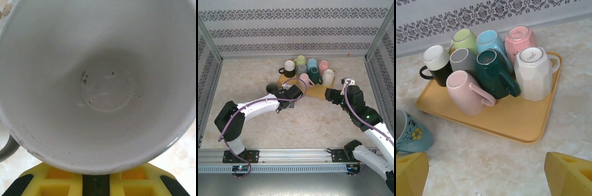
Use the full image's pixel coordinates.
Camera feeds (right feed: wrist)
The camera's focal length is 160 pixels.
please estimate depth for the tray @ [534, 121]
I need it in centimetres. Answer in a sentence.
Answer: The estimated depth of the tray @ [534, 121] from the camera is 36.2cm.
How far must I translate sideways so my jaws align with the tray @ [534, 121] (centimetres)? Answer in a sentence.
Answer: In the left-right direction, the tray @ [534, 121] is displaced from the claw by 11.1cm to the right.
